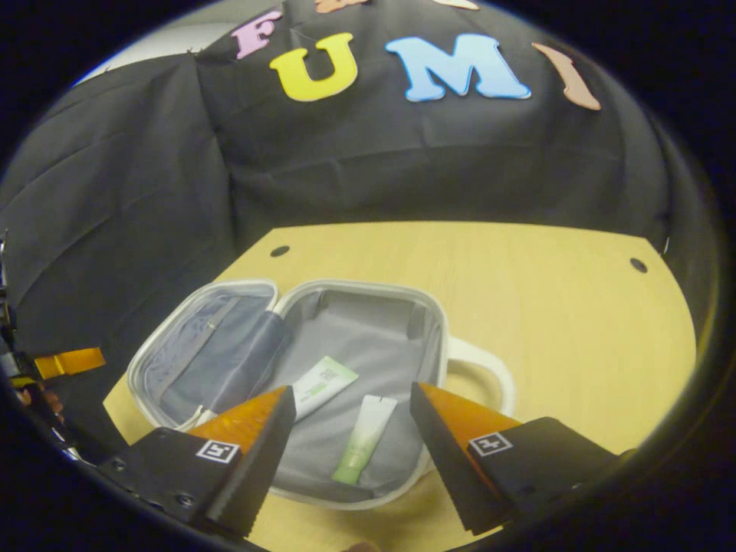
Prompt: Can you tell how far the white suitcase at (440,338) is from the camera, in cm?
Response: around 23.8 cm

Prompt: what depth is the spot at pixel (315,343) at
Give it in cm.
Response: around 31.0 cm

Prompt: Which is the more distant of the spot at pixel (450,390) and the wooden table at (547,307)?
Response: the wooden table at (547,307)

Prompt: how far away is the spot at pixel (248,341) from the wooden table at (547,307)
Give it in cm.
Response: around 42.1 cm

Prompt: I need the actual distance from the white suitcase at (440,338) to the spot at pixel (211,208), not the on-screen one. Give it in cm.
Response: around 107.1 cm

